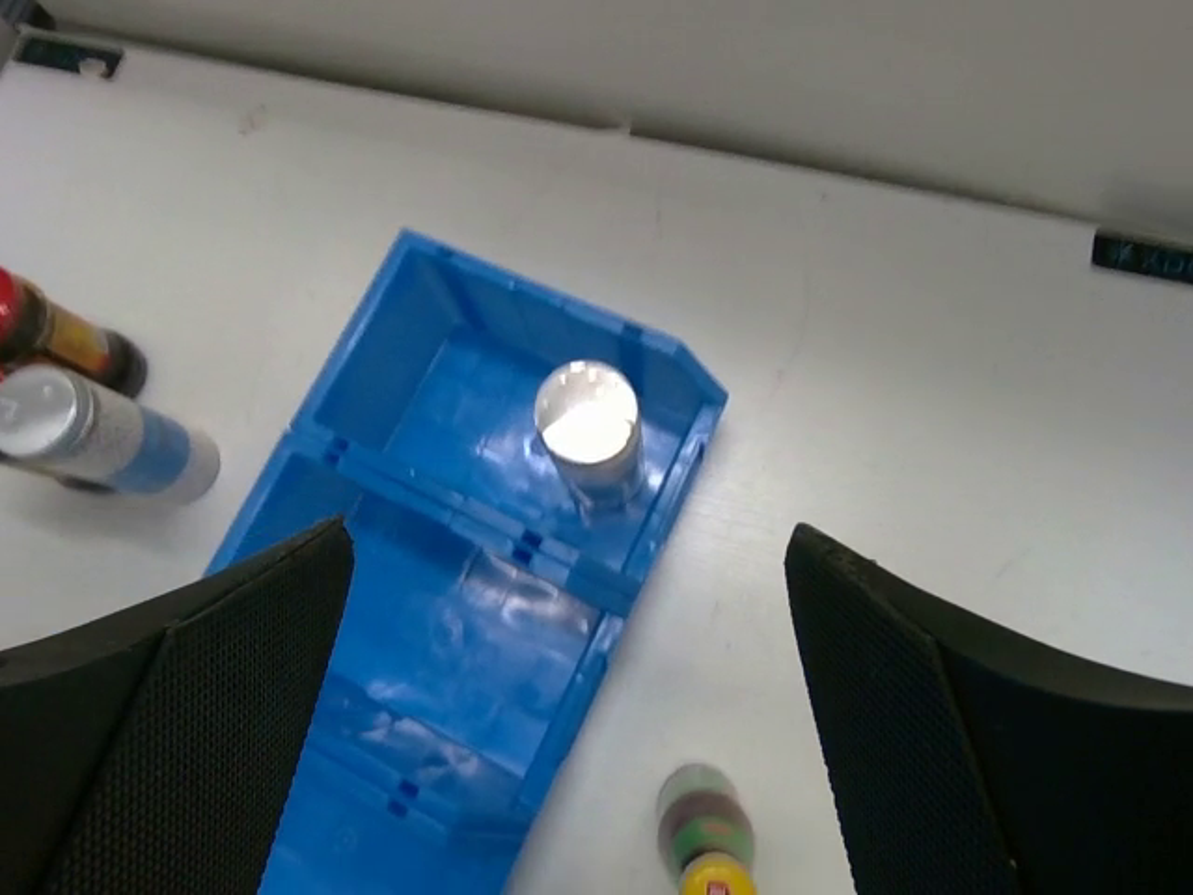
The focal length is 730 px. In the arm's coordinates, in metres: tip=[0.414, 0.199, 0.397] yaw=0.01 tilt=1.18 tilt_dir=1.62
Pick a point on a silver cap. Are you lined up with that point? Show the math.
Silver cap: pixel (43, 399)
Going straight down, the gripper lands at: (639, 638)
Error right in the picture ≈ -0.348 m
Error up in the picture ≈ 0.127 m
Picture right, in the arm's axes = (cos(yaw), sin(yaw)) = (cos(0.01), sin(0.01)) = (1.000, 0.010)
Picture up, in the arm's axes = (-sin(yaw), cos(yaw)) = (-0.010, 1.000)
Move = error right · picture right + error up · picture up = -0.348 · (1.000, 0.010) + 0.127 · (-0.010, 1.000) = (-0.349, 0.124) m
Target = tip + move = (0.414, 0.199) + (-0.349, 0.124) = (0.065, 0.323) m
Length of the move = √((-0.349)² + 0.124²) = 0.370 m
Lined up (within 0.02 m)? 0.370 ≥ 0.02, so no
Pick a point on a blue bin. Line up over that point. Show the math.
Blue bin: pixel (494, 588)
Going straight down, the gripper lands at: (639, 638)
Error right in the picture ≈ -0.105 m
Error up in the picture ≈ 0.035 m
Picture right, in the arm's axes = (cos(yaw), sin(yaw)) = (cos(0.01), sin(0.01)) = (1.000, 0.010)
Picture up, in the arm's axes = (-sin(yaw), cos(yaw)) = (-0.010, 1.000)
Move = error right · picture right + error up · picture up = -0.105 · (1.000, 0.010) + 0.035 · (-0.010, 1.000) = (-0.105, 0.034) m
Target = tip + move = (0.414, 0.199) + (-0.105, 0.034) = (0.309, 0.233) m
Length of the move = √((-0.105)² + 0.034²) = 0.110 m
Lined up already (within 0.02 m)? 0.110 ≥ 0.02, so no
